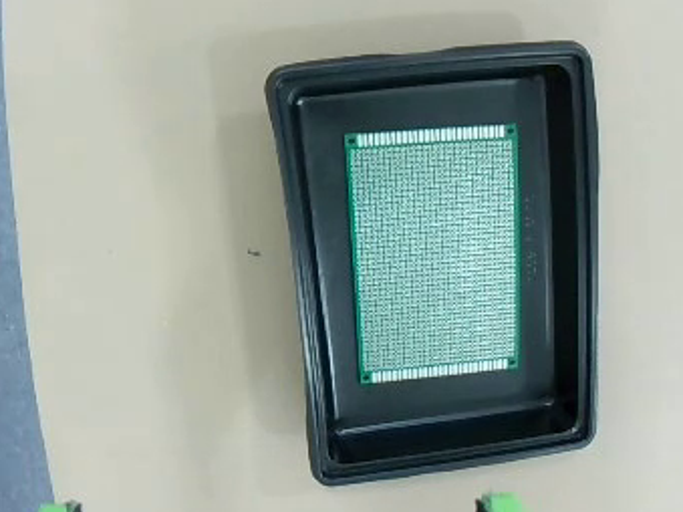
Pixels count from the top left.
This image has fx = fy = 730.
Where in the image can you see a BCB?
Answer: x=434, y=259
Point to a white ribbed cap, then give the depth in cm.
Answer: no white ribbed cap in this image
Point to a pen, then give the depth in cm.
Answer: no pen in this image
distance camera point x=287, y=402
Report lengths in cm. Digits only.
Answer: 34.8
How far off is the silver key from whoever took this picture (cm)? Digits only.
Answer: not found
